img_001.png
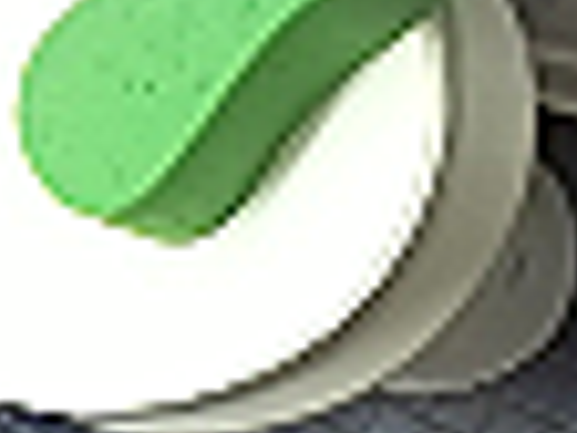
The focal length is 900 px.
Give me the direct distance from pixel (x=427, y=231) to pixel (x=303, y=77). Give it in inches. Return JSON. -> {"value_in": 3.6}
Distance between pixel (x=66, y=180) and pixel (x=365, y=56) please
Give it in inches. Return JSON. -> {"value_in": 5.9}
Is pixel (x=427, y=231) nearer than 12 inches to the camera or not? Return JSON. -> {"value": false}
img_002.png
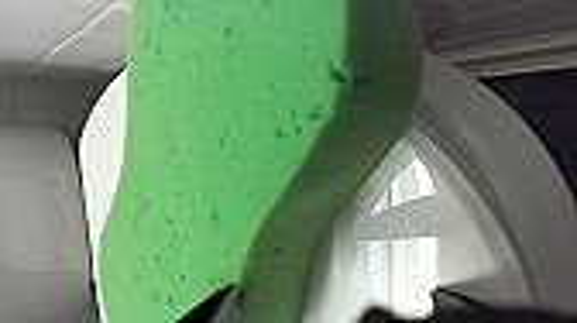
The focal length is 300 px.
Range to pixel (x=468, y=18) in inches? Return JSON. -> {"value_in": 10.6}
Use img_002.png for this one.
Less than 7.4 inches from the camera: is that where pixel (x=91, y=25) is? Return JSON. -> {"value": false}
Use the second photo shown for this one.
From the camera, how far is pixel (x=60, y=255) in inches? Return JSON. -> {"value_in": 18.5}
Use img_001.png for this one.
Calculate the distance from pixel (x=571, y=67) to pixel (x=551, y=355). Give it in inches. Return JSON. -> {"value_in": 10.0}
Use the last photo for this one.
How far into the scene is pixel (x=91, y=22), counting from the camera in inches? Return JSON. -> {"value_in": 11.3}
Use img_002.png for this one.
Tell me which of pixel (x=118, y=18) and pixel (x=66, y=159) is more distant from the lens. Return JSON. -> {"value": "pixel (x=66, y=159)"}
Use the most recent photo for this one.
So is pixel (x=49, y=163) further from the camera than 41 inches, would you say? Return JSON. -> {"value": false}
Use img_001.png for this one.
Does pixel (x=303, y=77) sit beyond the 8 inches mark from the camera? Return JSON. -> {"value": true}
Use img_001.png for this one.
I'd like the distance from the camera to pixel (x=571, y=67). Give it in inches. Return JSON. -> {"value_in": 28.8}
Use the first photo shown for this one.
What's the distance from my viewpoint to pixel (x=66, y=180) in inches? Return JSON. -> {"value_in": 16.7}
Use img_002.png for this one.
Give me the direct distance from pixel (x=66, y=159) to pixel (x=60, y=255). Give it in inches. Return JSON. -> {"value_in": 6.1}
